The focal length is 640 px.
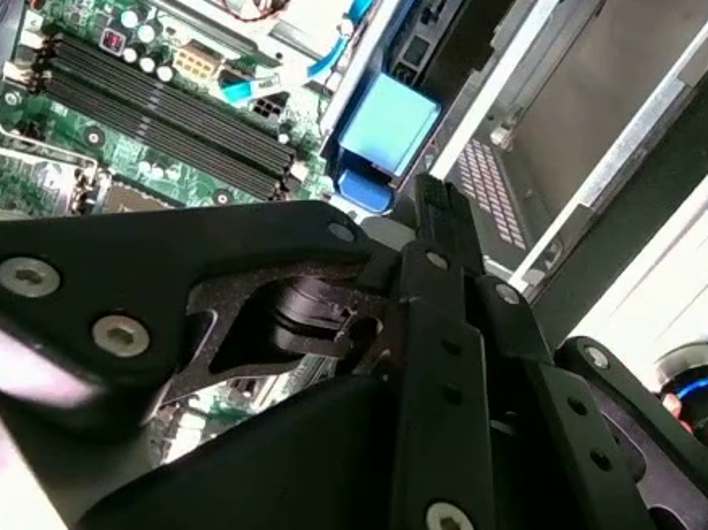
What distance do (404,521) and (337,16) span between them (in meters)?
0.30

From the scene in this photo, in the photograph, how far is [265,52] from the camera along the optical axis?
32.9 centimetres

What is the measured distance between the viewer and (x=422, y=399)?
0.264 feet

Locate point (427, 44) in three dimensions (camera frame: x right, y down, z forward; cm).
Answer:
(2.2, -6.4, 18.5)

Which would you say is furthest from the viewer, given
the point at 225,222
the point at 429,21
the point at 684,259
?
the point at 684,259

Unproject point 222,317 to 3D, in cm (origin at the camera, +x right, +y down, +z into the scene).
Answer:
(-2.0, 0.8, 9.8)

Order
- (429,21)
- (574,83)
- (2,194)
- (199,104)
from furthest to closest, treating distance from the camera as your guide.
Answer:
(2,194) → (199,104) → (574,83) → (429,21)

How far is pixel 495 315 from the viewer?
0.12 m

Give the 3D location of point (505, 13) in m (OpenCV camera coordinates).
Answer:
(0.043, -0.072, 0.179)

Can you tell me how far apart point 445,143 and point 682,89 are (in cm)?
7.0

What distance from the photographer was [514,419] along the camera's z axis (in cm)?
9.9

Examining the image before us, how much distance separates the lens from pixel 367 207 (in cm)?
20.3

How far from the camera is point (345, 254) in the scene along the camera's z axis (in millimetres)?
110

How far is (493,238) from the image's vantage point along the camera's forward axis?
0.23 metres

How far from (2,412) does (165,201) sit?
0.31 meters

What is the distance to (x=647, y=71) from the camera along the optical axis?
22.5cm

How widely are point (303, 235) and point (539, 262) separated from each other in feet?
0.39

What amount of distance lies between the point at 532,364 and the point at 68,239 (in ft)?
0.23

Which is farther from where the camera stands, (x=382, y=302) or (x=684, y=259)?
(x=684, y=259)

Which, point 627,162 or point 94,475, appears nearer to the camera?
point 94,475

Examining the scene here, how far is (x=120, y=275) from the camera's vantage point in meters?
0.08

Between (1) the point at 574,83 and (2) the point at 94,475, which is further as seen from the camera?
(1) the point at 574,83

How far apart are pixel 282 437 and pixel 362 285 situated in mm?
42
